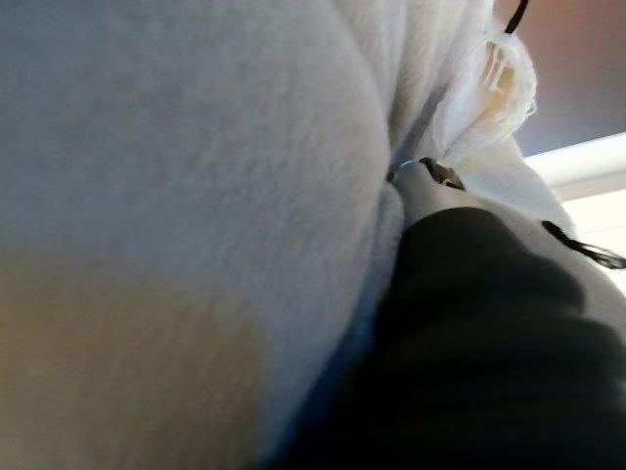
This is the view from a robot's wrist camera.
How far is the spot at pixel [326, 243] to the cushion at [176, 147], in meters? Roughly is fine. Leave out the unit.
0.03
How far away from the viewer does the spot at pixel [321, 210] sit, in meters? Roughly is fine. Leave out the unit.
0.06
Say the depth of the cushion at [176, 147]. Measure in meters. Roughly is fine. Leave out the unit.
0.05
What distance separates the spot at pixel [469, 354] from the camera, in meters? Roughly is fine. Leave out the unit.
0.05
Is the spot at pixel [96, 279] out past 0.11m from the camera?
No
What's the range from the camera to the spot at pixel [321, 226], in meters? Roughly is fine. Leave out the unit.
0.06
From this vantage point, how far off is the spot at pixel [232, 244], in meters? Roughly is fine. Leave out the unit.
0.06
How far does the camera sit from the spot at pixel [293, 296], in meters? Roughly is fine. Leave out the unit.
0.06
